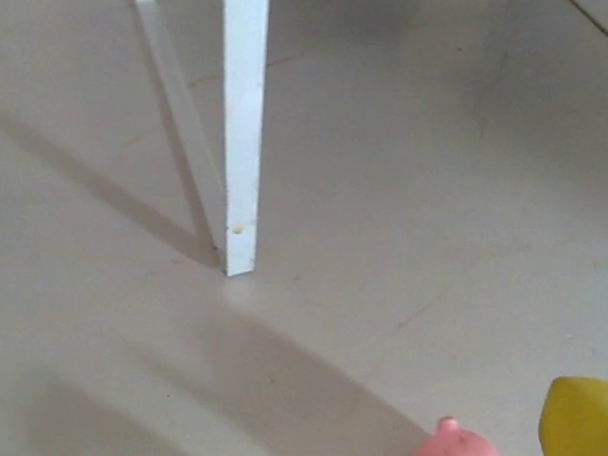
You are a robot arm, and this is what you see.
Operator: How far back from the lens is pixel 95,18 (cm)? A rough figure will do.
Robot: approx. 32cm
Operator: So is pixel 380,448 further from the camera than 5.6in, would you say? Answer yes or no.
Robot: yes
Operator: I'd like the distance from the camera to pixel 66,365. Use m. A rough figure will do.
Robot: approx. 0.21m
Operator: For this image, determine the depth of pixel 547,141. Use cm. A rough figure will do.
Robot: approx. 31cm
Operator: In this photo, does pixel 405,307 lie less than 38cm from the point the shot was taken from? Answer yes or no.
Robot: yes
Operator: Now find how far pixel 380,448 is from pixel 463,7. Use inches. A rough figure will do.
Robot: approx. 11in
